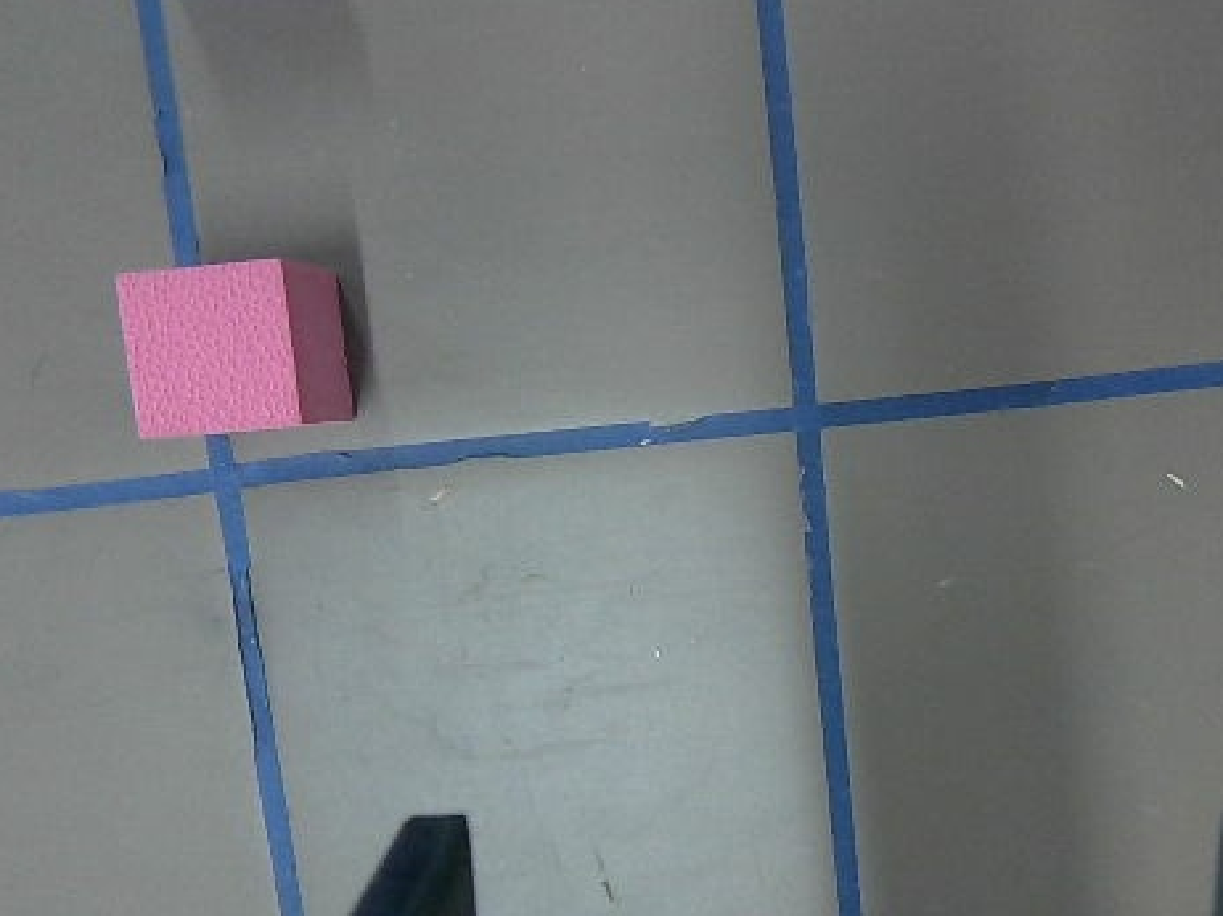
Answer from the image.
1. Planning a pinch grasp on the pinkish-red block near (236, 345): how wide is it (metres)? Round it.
0.08
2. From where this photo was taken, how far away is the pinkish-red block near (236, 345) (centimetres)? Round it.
44
